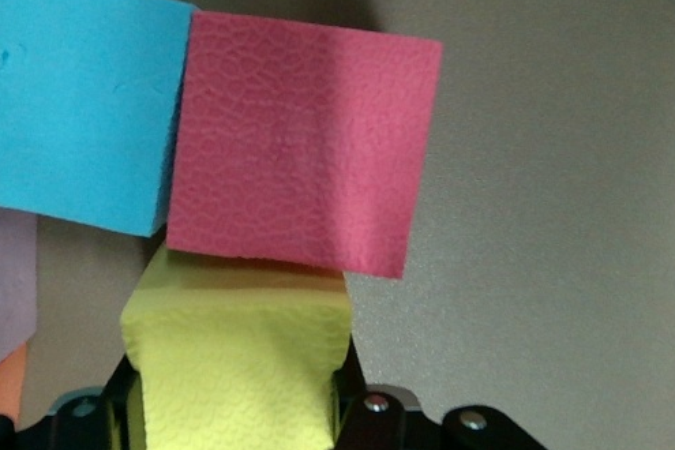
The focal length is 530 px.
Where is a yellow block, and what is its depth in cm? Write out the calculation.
Location: (237, 342)
Opposite edges: (135, 368), (338, 368)
Size in the image = 338 - 135 = 203 px
Physical size ≈ 5.0 cm
Depth = focal length · physical size / size in the image = 530 · 5.0 / 203 = 13.1 cm
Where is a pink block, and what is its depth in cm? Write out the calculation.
Location: (304, 127)
Opposite edges: (179, 128), (421, 160)
Size in the image = √((421 - 179)² + (160 - 128)²) = 244 px
Physical size ≈ 5.9 cm
Depth = focal length · physical size / size in the image = 530 · 5.9 / 244 = 12.8 cm
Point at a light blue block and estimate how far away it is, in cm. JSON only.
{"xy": [52, 113], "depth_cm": 12.9}
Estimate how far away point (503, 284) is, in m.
0.193
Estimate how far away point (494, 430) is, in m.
0.102
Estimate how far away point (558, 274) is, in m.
0.192
